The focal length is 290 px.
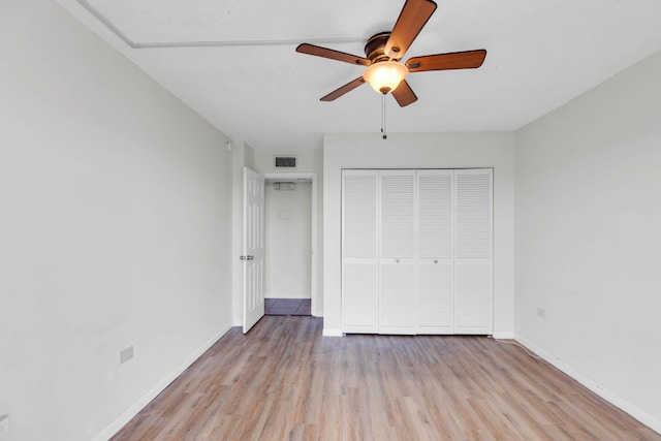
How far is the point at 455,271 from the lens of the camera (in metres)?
3.52

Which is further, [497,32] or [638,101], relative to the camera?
[638,101]

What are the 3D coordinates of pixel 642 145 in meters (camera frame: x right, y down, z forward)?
(2.22, -0.54, 2.04)

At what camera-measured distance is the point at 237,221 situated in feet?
12.9

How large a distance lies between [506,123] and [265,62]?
272 cm

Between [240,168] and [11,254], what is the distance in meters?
2.80

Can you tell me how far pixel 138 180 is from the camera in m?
2.13

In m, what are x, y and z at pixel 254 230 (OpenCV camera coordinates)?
(-1.05, 0.14, 3.99)

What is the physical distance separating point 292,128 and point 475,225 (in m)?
2.50

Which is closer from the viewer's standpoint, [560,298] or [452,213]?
[560,298]

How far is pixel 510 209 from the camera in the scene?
3512 millimetres

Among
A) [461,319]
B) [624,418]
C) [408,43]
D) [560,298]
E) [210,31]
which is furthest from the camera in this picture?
[461,319]

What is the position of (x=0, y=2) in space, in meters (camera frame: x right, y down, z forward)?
(-1.45, -0.96, 1.26)

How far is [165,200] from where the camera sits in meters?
2.45

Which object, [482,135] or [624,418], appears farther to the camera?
[482,135]

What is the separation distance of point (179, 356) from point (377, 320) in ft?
7.12

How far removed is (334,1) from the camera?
1.47 m

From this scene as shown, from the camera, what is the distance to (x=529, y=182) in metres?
3.25

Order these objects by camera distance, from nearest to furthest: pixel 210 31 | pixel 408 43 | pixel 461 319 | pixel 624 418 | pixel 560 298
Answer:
pixel 408 43 → pixel 210 31 → pixel 624 418 → pixel 560 298 → pixel 461 319

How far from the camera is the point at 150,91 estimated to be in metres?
2.25

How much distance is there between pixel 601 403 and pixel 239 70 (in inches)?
148

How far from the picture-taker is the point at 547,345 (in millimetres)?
2930

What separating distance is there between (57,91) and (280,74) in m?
1.32
